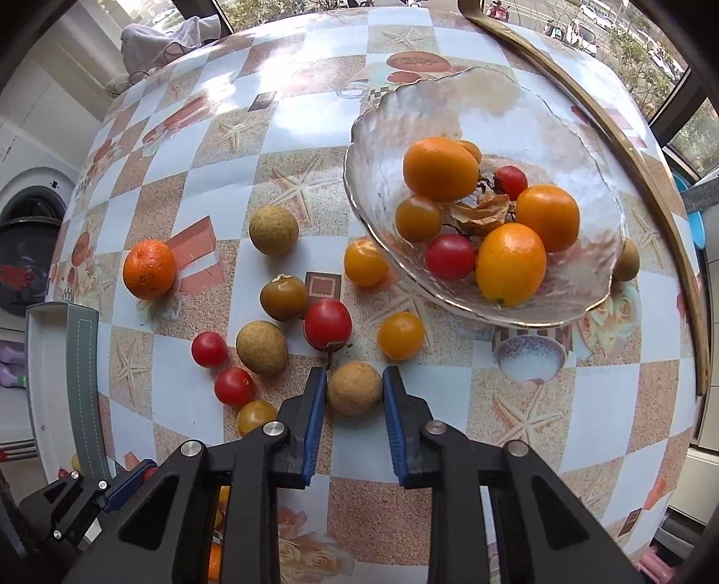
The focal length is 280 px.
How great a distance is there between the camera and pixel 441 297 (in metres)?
0.09

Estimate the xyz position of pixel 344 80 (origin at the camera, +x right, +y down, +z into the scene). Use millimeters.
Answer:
(-6, -179, 164)

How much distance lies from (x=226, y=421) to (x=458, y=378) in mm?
129

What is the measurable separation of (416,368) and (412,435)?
0.173ft

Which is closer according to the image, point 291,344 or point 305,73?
point 291,344

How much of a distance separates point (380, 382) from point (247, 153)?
0.17m

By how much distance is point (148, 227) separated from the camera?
0.17m

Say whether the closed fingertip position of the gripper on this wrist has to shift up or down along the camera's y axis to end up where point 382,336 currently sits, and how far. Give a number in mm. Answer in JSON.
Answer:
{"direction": "up", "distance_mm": 24}

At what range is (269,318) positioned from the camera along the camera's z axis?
14.4 centimetres

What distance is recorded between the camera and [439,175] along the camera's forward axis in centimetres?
10.9

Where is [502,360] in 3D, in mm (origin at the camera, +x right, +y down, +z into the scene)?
(75, 27, 122)

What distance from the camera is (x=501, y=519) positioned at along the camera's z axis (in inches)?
1.99

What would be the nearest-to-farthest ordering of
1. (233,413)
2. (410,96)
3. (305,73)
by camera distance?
1. (410,96)
2. (233,413)
3. (305,73)

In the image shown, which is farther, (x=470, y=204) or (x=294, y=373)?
(x=294, y=373)

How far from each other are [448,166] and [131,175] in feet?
0.95

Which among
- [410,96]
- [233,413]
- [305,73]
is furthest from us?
[305,73]

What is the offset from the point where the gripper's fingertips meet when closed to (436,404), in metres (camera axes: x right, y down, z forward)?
(0.039, 0.011, -0.005)

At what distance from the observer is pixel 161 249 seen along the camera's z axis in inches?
5.49

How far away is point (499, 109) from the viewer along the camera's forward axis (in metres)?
0.10

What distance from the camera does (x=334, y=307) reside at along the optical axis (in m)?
0.12

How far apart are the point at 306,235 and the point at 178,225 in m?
0.10

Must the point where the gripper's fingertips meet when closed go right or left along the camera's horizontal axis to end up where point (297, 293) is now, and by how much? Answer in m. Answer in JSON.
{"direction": "left", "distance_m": 0.027}

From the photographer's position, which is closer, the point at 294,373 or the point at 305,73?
the point at 294,373

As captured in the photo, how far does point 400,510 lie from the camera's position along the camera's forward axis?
0.385 ft

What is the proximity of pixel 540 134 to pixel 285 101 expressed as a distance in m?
0.18

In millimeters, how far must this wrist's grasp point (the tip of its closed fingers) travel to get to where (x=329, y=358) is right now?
18

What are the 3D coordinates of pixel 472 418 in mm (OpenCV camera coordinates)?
(59, 55, 120)
